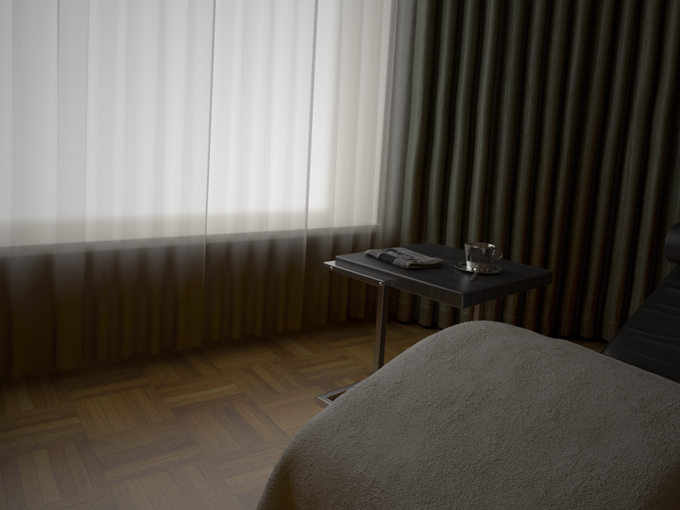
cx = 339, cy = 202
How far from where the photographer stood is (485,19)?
2.63m

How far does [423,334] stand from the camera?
2.76 metres

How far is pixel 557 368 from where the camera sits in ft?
3.70

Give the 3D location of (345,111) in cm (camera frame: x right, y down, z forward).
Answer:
(3, -41, 264)

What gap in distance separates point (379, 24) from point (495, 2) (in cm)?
51

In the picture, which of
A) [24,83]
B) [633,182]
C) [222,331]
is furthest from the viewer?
[633,182]

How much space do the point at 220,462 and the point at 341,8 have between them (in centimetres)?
181

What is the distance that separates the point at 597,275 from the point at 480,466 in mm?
2039

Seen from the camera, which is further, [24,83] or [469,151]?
[469,151]

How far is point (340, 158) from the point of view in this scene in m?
2.67

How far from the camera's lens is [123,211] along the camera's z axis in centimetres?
214

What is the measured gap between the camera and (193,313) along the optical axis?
2335 millimetres

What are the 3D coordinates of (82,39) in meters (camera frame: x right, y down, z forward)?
(-0.86, -0.55, 1.97)

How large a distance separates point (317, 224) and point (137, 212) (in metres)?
0.81

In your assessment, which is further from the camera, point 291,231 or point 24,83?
point 291,231

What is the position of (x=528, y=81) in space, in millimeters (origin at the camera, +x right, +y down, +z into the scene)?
(841, -540, 2619)

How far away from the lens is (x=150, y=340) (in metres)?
2.25

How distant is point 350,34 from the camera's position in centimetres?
260

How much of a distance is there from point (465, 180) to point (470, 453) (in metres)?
1.87

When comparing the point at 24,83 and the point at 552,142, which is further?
the point at 552,142

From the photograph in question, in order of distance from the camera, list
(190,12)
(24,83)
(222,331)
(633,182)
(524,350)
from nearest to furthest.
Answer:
(524,350), (24,83), (190,12), (222,331), (633,182)

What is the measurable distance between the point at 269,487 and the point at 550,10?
2.33 meters

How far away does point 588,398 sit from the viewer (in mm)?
1025
